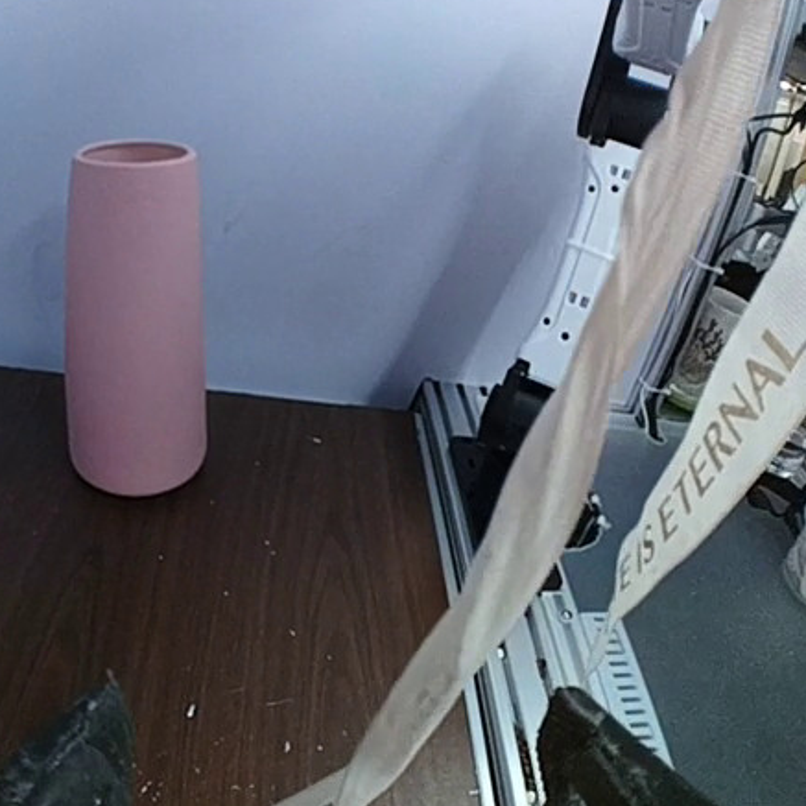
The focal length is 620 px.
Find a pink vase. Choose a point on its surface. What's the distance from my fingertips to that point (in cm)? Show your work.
Where the fingertips would meet: at (336, 725), depth ≈ 9.3 cm
Pink vase: at (135, 366), depth ≈ 43.2 cm
Ahead = object depth - fingertip depth = 43.2 - 9.3 = 33.9 cm
Right of the fingertips ≈ -14.1 cm
Down from the fingertips ≈ -8.0 cm
Straight-line distance = √(ahead² + right² + down²) = √(33.9² + (-14.1)² + (-8.0)²) = 37.6 cm
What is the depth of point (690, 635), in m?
0.441
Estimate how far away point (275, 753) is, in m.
0.337
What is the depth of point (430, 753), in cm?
34.8
